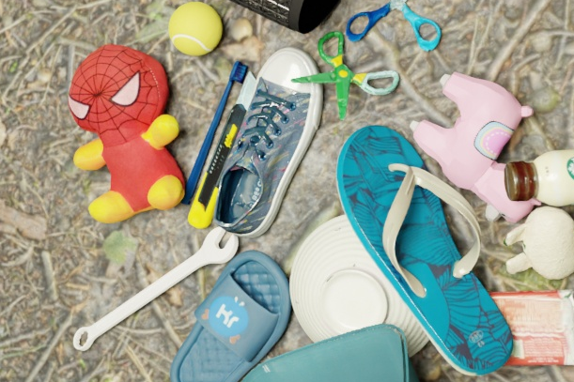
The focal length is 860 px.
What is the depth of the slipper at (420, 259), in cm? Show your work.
Edges: (351, 135), (510, 357)
Real size across the view ≈ 28.6 cm
Size in pixels = √((510 − 351)² + (357 − 135)²) = 273 px
Distance from the camera = focal length × real size / size in pixels = 860 × 28.6 / 273 = 90.1 cm
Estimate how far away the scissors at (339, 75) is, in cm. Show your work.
Edges: (318, 40), (390, 93)
Real size across the view ≈ 10.2 cm
Size in pixels = √((390 − 318)² + (93 − 40)²) = 89 px
Distance from the camera = focal length × real size / size in pixels = 860 × 10.2 / 89 = 98.6 cm
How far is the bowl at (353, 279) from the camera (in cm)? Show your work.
Edges: (321, 223), (412, 355)
Real size across the view ≈ 17.5 cm
Size in pixels = √((412 − 321)² + (355 − 223)²) = 160 px
Distance from the camera = focal length × real size / size in pixels = 860 × 17.5 / 160 = 94.1 cm
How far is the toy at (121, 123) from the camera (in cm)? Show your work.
Edges: (108, 44), (126, 220)
Real size across the view ≈ 21.8 cm
Size in pixels = √((126 − 108)² + (220 − 44)²) = 177 px
Distance from the camera = focal length × real size / size in pixels = 860 × 21.8 / 177 = 105.9 cm
